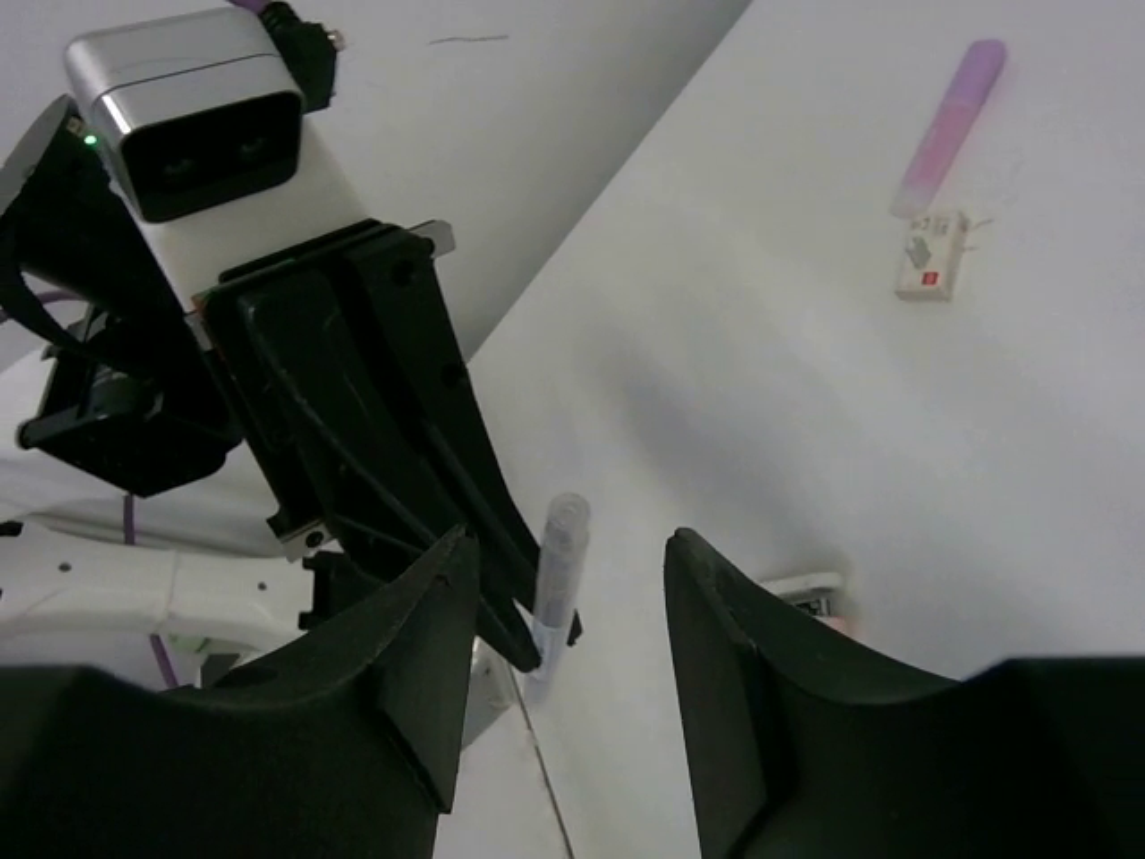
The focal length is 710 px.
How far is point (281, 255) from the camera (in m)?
0.192
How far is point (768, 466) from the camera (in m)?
0.481
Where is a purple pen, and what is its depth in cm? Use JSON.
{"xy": [975, 76], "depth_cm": 45.2}
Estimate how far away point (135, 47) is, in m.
0.146
